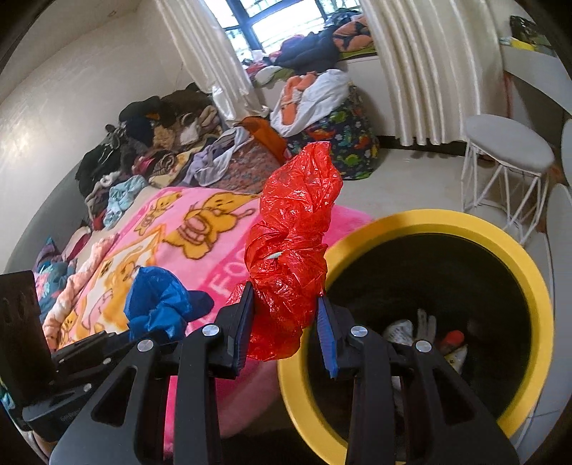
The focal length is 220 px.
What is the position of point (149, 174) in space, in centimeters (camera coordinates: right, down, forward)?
(-105.9, -47.1, 144.5)

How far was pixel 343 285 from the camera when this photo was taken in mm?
232

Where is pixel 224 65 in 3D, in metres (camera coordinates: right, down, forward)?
(-0.456, -1.282, 1.250)

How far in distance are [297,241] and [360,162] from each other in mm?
1122

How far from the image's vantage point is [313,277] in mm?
115

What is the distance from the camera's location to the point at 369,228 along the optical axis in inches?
9.12

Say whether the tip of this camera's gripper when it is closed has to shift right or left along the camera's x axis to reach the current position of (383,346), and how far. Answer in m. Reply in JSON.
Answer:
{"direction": "right", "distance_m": 0.033}

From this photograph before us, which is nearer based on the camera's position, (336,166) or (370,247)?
(370,247)

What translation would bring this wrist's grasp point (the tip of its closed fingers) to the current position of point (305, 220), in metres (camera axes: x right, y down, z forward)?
(0.012, -0.045, 0.006)

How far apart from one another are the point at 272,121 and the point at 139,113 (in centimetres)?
112.2

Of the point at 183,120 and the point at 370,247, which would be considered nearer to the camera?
the point at 370,247

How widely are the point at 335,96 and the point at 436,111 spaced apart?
546mm

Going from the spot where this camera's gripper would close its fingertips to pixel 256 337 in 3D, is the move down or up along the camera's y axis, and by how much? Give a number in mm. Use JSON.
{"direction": "down", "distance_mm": 20}

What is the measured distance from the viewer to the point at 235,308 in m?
0.095

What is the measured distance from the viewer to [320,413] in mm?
130

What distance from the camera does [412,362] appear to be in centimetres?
5.7

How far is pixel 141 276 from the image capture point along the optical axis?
0.143 m

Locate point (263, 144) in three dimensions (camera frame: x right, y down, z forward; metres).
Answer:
(-0.157, -0.652, 1.496)

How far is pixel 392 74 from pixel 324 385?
1.204m

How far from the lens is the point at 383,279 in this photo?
10.10 inches

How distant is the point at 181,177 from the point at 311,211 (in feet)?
5.441

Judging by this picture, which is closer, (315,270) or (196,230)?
(315,270)

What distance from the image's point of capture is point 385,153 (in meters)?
1.251

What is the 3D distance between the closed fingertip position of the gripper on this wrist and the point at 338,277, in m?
0.111

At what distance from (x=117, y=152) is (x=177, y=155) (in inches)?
21.42

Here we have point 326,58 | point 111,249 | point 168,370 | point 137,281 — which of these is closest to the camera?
point 168,370

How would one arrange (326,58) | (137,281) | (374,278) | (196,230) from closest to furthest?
(137,281)
(374,278)
(196,230)
(326,58)
